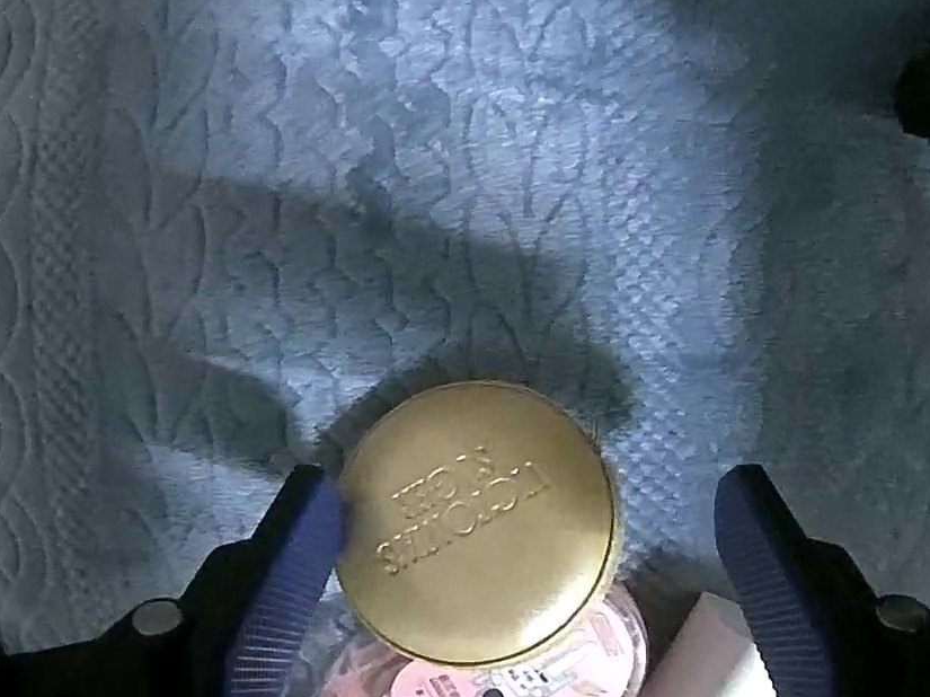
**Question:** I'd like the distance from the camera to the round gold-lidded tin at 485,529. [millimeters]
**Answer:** 115 mm

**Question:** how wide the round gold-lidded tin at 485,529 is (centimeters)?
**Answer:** 4.8 cm

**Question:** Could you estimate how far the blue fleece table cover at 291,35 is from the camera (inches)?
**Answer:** 5.1 in

